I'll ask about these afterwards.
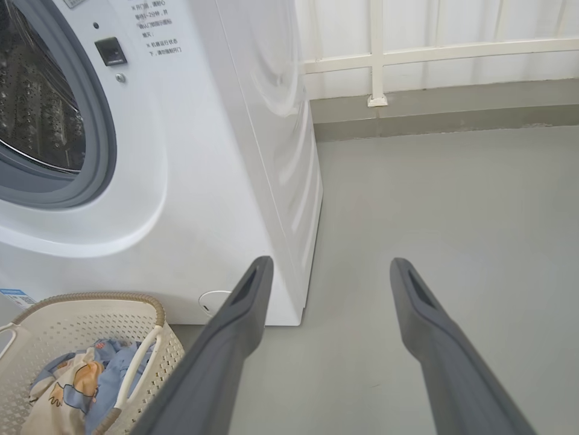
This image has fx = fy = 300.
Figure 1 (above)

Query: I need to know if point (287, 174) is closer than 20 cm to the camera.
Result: No
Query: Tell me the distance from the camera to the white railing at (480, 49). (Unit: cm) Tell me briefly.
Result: Around 86.2 cm.
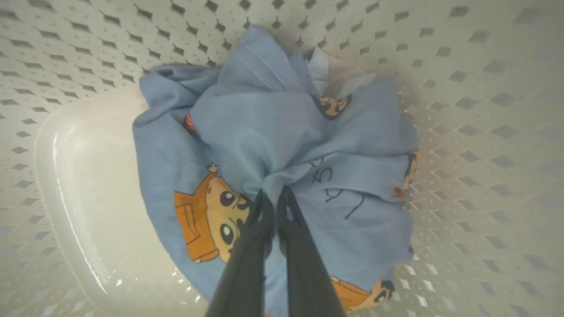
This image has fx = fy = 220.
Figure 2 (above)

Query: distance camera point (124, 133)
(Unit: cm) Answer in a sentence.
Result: It's roughly 15.4 cm from the lens.
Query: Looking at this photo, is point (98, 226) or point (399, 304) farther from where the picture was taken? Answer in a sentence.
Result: That's point (399, 304).
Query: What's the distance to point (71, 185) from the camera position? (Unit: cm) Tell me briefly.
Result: Estimated at 15.8 cm.
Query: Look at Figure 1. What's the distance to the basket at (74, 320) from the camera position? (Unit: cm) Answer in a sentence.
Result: I'd say 55.7 cm.
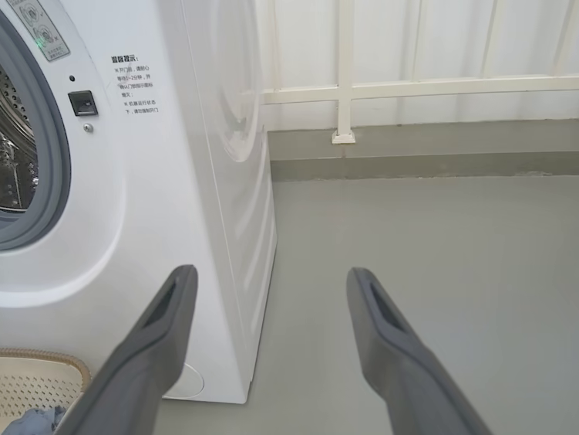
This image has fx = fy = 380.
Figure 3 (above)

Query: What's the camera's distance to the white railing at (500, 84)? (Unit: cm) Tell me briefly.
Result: 106.6 cm or so.
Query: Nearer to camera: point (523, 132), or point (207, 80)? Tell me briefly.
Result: Closer: point (207, 80)
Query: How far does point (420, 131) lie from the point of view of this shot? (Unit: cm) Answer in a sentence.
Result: It's roughly 120.6 cm from the lens.
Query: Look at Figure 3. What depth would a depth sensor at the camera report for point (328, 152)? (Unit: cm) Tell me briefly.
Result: Maybe 111.0 cm.
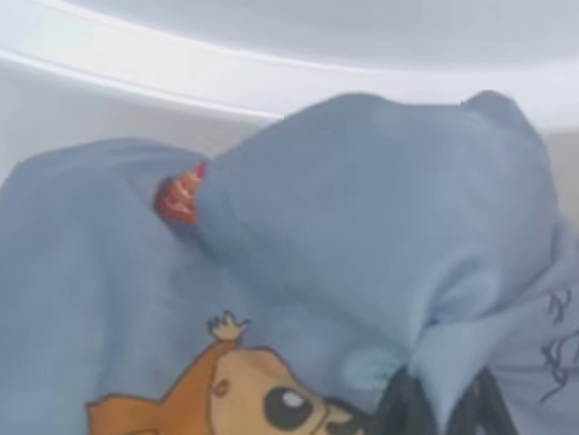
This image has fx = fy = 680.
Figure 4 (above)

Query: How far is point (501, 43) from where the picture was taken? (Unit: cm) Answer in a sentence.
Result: The depth is 18.9 cm.
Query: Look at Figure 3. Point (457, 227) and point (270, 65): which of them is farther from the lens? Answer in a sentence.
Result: Point (270, 65) is farther.
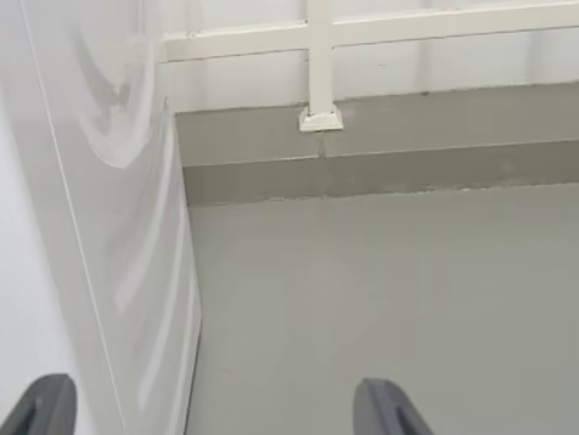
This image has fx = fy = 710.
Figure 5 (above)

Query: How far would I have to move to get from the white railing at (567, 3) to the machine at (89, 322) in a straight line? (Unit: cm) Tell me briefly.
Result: roughly 96.5 cm
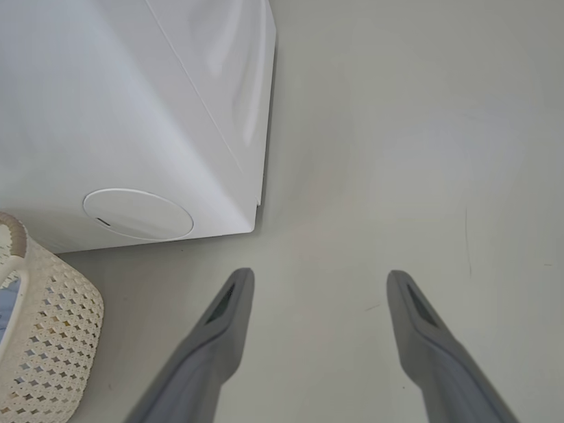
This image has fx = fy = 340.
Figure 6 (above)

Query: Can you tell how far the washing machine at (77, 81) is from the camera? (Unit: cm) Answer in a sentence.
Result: The washing machine at (77, 81) sits about 22.1 cm away.
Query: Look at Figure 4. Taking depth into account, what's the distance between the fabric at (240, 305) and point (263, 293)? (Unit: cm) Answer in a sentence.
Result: It's about 0.4 cm.
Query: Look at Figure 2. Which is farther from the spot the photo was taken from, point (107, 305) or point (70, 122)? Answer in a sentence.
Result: Point (107, 305) is farther.
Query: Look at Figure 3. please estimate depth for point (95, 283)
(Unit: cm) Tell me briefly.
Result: Approximately 42.3 cm.
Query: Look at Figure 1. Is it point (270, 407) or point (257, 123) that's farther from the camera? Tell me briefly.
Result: point (270, 407)
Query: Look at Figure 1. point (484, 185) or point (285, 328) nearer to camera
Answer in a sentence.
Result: The closer one is point (285, 328).
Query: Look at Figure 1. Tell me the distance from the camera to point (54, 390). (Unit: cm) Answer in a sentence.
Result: That's 45.3 cm.
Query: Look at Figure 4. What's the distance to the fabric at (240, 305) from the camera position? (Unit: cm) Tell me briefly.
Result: 11.4 cm.
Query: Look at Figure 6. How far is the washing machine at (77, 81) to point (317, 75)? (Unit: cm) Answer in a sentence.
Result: It comes to 38.0 cm.
